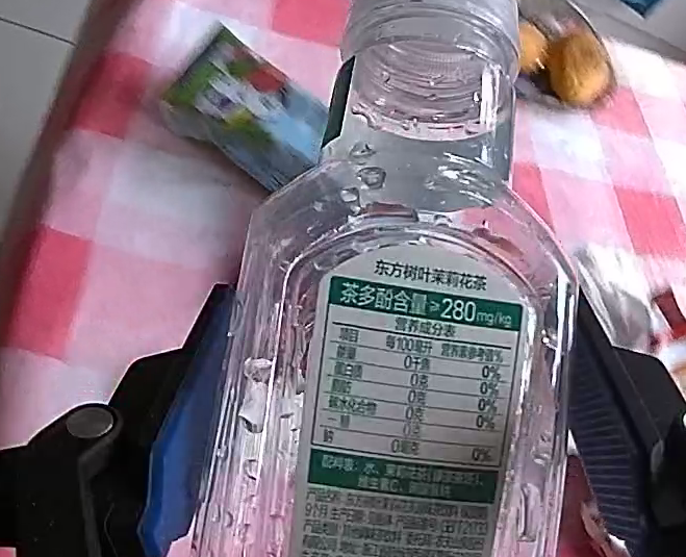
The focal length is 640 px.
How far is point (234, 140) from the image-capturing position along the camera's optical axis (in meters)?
0.257

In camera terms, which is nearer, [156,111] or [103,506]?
[103,506]

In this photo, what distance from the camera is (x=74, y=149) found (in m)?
0.264

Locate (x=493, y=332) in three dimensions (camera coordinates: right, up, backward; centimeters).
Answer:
(2.1, -0.8, -9.0)

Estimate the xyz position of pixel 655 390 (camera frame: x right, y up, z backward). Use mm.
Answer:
(43, -18, -83)

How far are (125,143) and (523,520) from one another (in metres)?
0.244

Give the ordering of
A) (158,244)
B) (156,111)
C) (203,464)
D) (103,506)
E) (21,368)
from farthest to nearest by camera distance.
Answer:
1. (156,111)
2. (158,244)
3. (21,368)
4. (203,464)
5. (103,506)

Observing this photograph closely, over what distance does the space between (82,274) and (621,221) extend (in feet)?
0.978

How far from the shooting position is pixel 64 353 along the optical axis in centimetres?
21.8

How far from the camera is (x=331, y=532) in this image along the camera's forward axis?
0.085 meters

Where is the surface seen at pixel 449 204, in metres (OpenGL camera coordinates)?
(0.016, 0.011, -0.098)

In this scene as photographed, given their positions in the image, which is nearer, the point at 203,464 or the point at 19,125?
the point at 203,464

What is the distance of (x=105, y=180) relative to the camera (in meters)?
0.261

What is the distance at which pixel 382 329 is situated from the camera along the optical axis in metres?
0.090

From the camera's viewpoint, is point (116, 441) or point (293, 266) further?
point (293, 266)

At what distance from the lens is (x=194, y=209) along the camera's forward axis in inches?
10.68

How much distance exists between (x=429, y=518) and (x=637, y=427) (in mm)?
31

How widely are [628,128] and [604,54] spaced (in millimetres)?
57

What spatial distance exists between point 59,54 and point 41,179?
28.09 inches

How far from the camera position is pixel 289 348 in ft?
0.310

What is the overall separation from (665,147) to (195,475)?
1.435 feet

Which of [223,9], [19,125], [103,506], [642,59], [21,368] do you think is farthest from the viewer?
[19,125]

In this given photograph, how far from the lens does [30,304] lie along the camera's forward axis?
222mm
